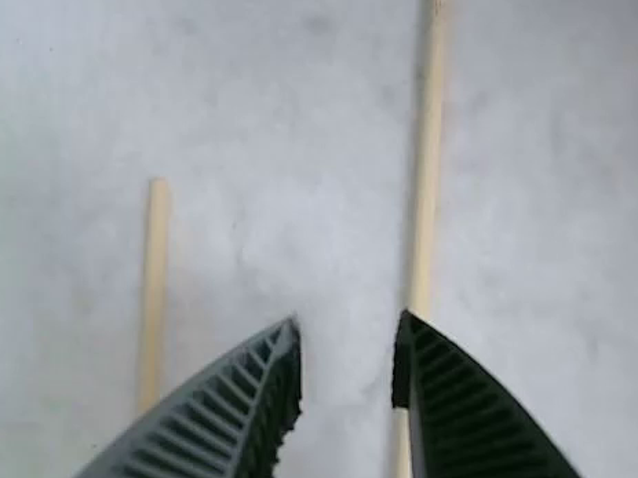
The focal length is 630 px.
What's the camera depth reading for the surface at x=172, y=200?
Its depth is about 16.9cm.
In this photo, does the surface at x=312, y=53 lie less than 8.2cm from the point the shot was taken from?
No
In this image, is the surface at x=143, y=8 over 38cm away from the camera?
No
